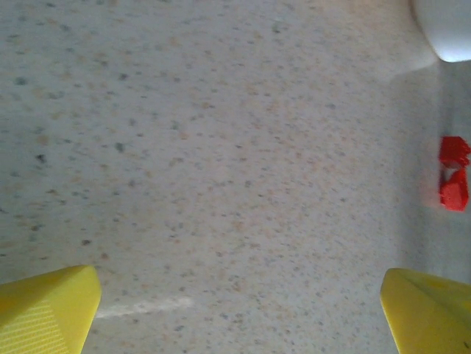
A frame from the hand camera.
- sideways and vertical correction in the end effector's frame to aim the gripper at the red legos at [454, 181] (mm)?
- right 276 mm, down 99 mm
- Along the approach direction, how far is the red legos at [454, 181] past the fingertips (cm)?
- 26.0 cm
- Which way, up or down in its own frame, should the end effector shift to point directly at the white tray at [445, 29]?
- up
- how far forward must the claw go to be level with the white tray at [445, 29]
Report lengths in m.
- 0.252 m
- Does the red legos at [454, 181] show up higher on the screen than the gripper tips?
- yes
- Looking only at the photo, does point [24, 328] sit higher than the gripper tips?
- no
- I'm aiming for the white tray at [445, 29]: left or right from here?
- right
